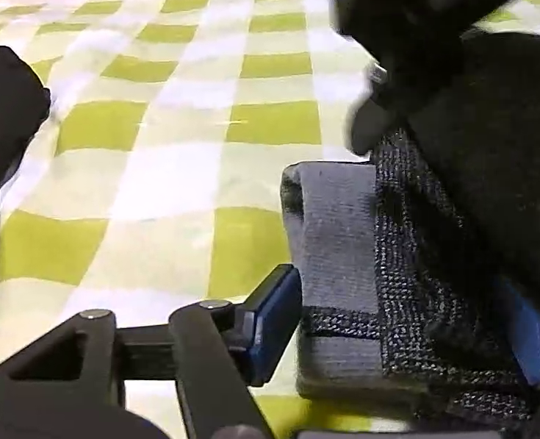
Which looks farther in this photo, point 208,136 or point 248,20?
point 248,20

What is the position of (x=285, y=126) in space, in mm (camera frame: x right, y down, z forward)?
(9, -54, 322)

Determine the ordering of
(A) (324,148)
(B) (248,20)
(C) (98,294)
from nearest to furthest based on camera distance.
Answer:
(C) (98,294) < (A) (324,148) < (B) (248,20)

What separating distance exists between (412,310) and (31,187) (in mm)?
223

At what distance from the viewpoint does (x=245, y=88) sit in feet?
1.238

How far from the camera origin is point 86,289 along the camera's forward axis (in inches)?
8.74

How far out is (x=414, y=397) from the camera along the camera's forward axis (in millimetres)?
146

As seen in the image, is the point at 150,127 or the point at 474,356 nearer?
the point at 474,356

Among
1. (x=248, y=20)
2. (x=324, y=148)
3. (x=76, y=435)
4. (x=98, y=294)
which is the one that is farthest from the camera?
(x=248, y=20)

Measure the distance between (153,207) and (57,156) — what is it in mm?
89

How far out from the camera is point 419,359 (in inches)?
5.58

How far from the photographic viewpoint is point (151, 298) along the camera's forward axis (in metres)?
0.216

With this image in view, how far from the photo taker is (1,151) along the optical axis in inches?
11.85

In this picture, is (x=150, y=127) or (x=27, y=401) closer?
(x=27, y=401)

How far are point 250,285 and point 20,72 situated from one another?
0.828 ft

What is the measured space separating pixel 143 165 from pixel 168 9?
0.348 m

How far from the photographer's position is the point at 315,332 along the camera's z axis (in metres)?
0.160

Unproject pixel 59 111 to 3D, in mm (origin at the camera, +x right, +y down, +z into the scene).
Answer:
(-147, -68, 353)

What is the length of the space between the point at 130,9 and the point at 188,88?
0.900 ft

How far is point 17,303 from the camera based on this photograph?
0.215 m

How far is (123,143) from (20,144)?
72 millimetres

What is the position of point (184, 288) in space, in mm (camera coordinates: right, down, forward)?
(-35, 28, 222)

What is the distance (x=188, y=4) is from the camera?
1.923ft
